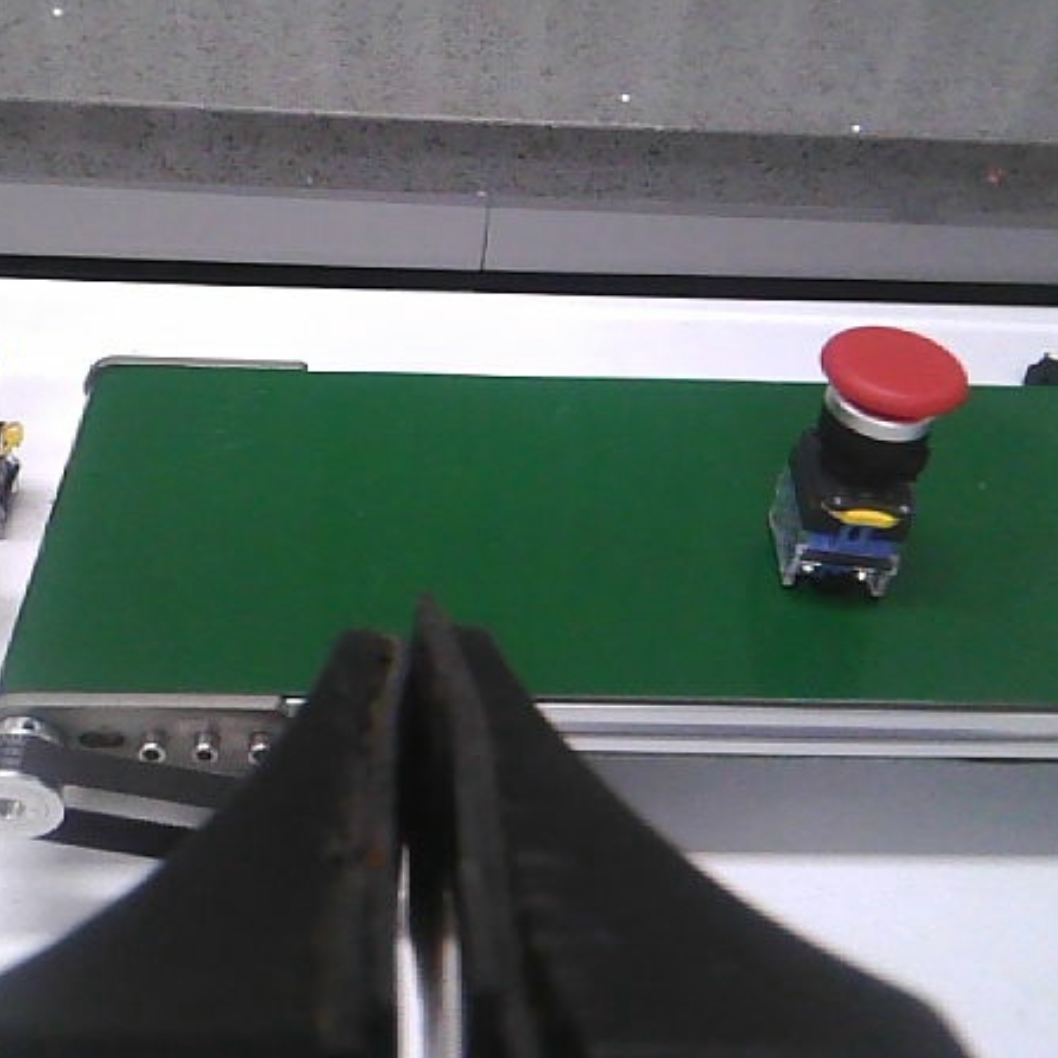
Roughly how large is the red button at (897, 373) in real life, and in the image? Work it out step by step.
Physical span ~ 3.8 cm
Edges: (827, 373), (964, 373)
Apparent span = 964 - 827 = 137 px
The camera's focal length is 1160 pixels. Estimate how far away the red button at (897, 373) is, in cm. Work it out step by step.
Distance from the camera = focal length * physical span / apparent span = 1160 * 3.8 / 137 = 32.2 cm
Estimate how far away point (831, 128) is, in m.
0.564
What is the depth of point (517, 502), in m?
0.380
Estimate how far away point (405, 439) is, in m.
0.403
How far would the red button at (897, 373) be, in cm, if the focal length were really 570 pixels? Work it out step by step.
Distance from the camera = focal length * physical span / apparent span = 570 * 3.8 / 137 = 15.8 cm
